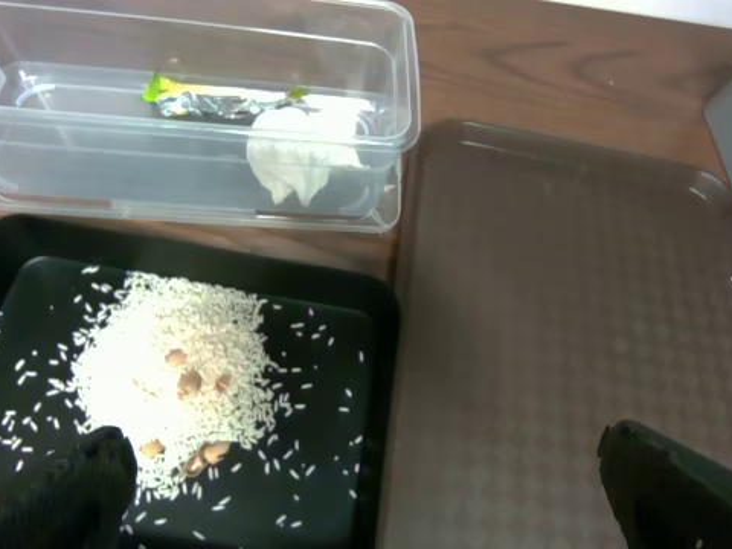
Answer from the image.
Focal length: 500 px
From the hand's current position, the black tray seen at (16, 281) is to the left.
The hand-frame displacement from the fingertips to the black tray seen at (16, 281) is 23.6 cm to the left, 7.8 cm down and 22.7 cm forward.
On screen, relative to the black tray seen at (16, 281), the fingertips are lower.
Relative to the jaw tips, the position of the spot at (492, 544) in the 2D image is lower.
